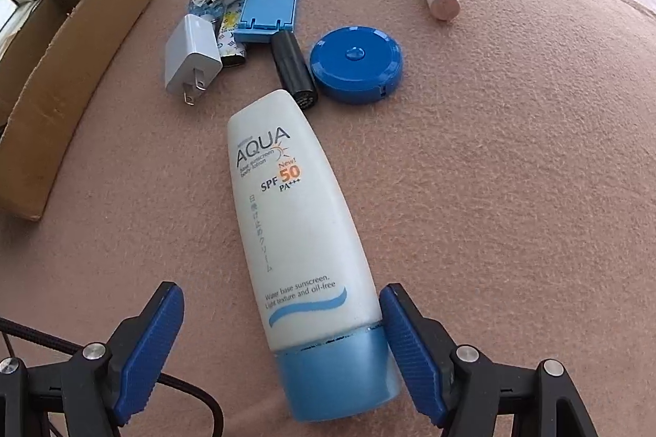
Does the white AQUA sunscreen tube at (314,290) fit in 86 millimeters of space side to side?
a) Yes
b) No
a
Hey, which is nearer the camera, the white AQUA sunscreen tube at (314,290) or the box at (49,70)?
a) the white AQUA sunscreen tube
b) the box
a
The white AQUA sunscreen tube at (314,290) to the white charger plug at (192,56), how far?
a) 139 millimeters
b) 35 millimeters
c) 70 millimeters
a
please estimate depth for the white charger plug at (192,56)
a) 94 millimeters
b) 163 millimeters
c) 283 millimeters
b
